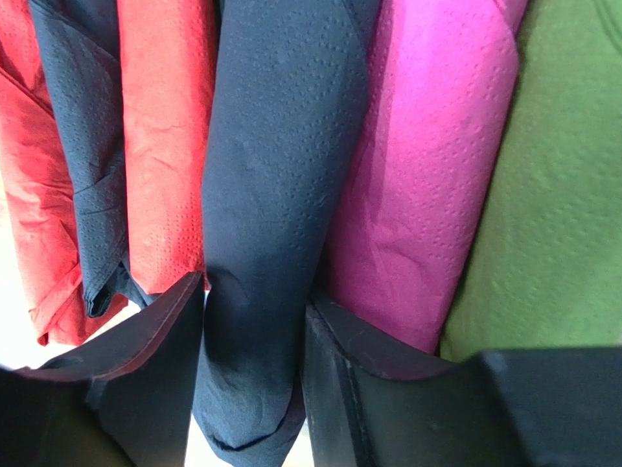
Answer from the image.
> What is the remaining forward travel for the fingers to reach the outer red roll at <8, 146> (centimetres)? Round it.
4 centimetres.
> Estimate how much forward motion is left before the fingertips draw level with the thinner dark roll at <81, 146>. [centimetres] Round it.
4 centimetres.
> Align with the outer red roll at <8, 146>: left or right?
Left.
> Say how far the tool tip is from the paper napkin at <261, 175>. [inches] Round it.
2 inches.
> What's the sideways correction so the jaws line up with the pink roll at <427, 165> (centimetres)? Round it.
4 centimetres to the right.
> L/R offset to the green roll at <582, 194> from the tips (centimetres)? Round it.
6 centimetres to the right.
